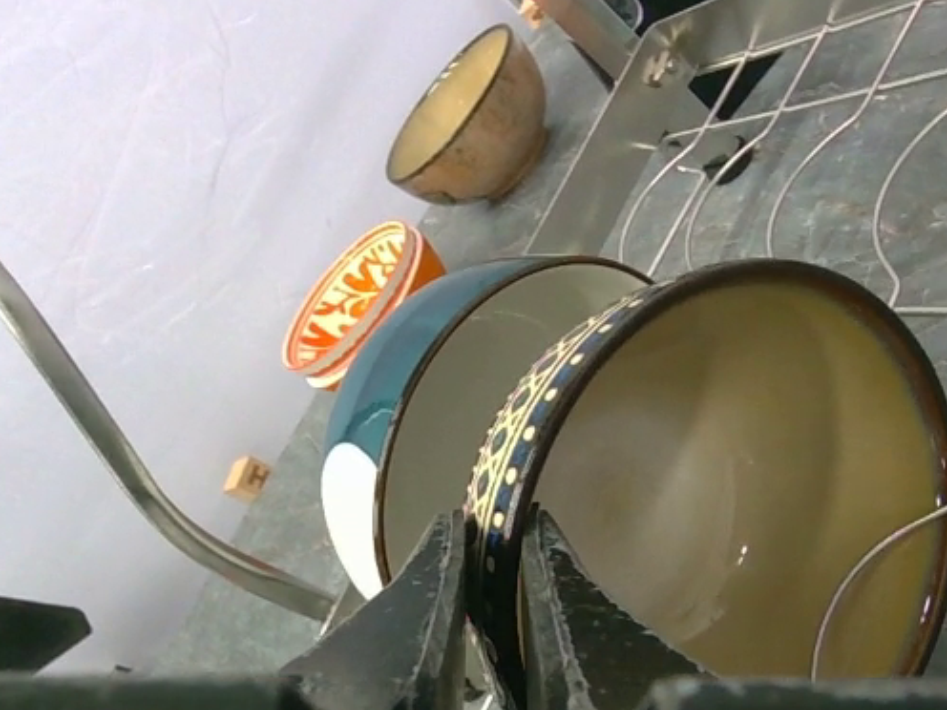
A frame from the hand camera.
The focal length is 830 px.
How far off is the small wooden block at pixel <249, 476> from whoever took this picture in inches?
From the viewpoint of this photo, the small wooden block at pixel <249, 476> is 27.0 inches away.
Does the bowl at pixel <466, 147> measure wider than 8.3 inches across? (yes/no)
No
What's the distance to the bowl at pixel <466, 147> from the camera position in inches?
The picture puts the bowl at pixel <466, 147> at a depth of 20.4 inches.
